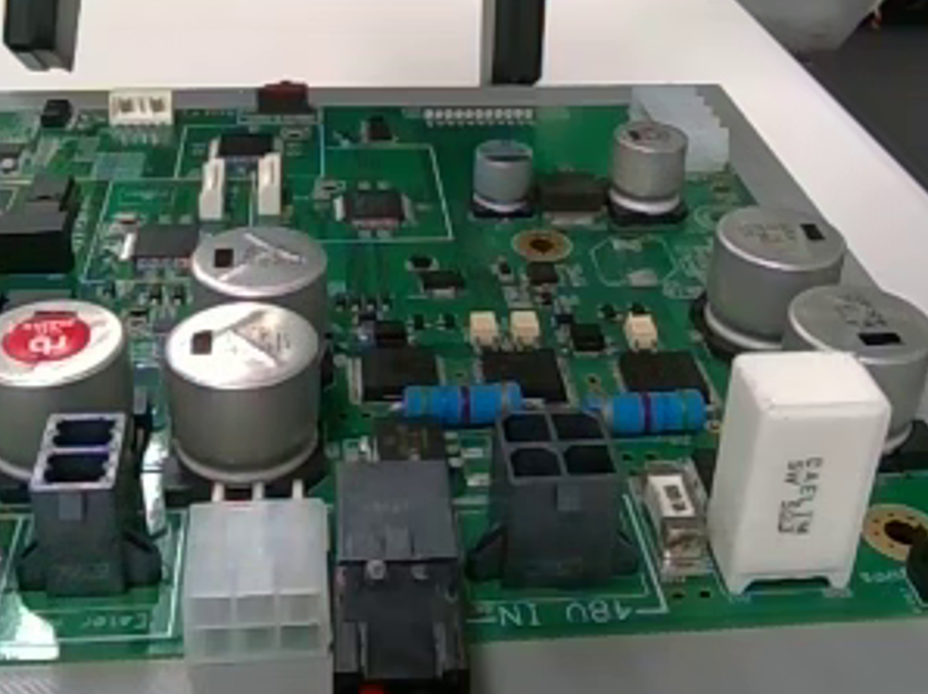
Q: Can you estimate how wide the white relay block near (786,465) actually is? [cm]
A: around 1.6 cm
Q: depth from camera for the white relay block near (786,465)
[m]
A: around 0.124 m
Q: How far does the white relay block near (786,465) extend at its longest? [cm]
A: around 2.6 cm
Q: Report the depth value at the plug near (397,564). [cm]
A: around 11.7 cm
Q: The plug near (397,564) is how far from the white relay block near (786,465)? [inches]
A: around 1.6 in
